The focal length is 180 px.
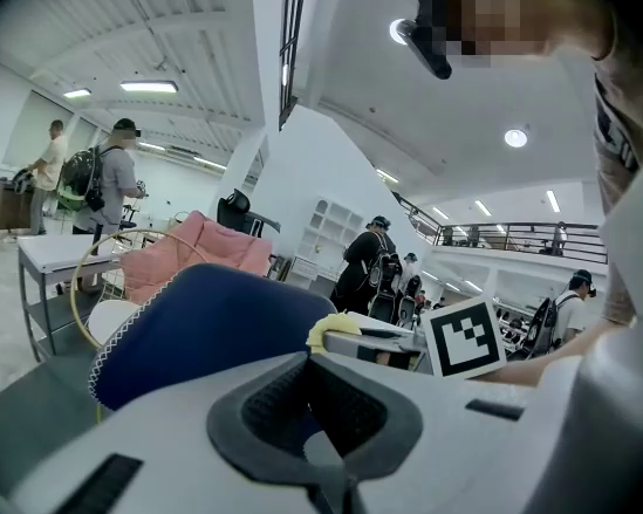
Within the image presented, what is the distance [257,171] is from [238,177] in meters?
2.965

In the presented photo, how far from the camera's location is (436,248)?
6.143 m

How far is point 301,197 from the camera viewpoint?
3.190m

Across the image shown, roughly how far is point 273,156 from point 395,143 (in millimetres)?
5676

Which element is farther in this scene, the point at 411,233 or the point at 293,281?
the point at 411,233

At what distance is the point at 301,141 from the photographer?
10.473ft

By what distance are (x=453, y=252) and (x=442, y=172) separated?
3683 millimetres

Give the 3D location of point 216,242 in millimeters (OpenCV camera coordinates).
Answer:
(-705, -102, 1069)

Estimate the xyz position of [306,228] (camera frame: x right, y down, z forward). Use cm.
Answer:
(-27.3, -51.4, 318.0)

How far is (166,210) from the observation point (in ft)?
14.105

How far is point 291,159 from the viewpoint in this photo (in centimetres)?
315.2

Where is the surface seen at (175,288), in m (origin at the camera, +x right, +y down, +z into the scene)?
(-0.205, 0.042, 0.199)

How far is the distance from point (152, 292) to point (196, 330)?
720 millimetres

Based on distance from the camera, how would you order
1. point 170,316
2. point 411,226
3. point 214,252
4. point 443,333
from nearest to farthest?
point 443,333 → point 170,316 → point 214,252 → point 411,226

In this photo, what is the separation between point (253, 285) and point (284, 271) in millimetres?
2536

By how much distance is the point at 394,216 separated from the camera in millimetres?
3832

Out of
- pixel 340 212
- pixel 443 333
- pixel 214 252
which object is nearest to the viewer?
pixel 443 333

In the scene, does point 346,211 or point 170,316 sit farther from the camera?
point 346,211

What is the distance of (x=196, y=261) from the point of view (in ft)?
3.244

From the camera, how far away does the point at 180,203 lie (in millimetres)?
4391

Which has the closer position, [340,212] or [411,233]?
[340,212]

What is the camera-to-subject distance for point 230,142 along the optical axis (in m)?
3.474

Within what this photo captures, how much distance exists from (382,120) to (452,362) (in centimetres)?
755.7
